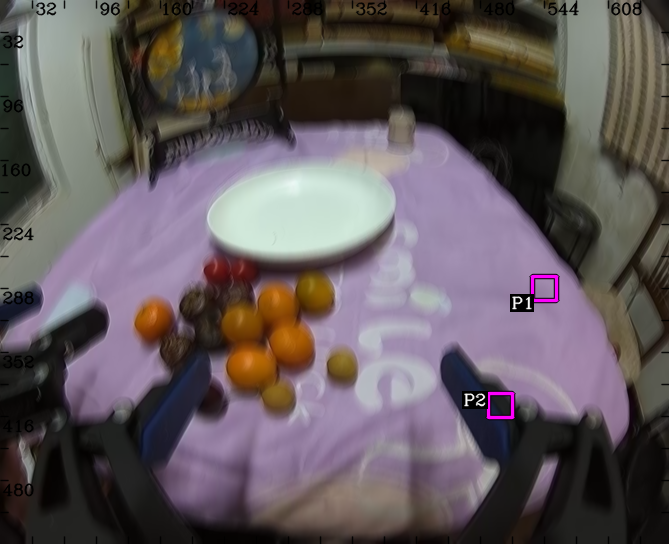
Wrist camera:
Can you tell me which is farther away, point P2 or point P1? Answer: The more distant is point P1.
